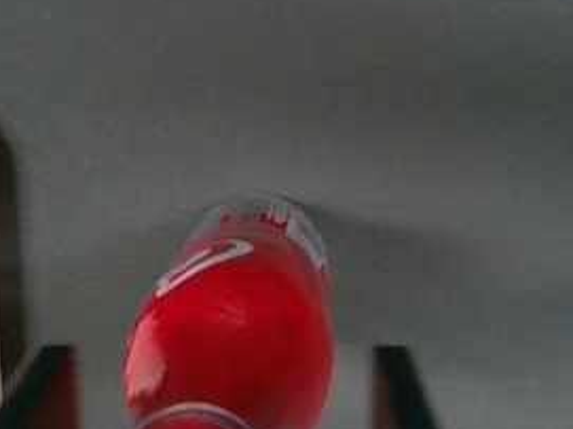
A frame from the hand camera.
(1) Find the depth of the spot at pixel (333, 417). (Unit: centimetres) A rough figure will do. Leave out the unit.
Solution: 32
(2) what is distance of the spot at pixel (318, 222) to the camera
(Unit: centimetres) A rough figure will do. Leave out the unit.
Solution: 30
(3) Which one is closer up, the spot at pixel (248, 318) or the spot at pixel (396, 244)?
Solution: spot at pixel (248, 318)
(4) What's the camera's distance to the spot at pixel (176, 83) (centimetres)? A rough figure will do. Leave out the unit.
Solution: 30
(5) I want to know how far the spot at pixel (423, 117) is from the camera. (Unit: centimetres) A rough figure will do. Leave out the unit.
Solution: 30
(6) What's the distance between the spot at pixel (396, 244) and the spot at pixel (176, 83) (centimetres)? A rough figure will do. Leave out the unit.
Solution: 10
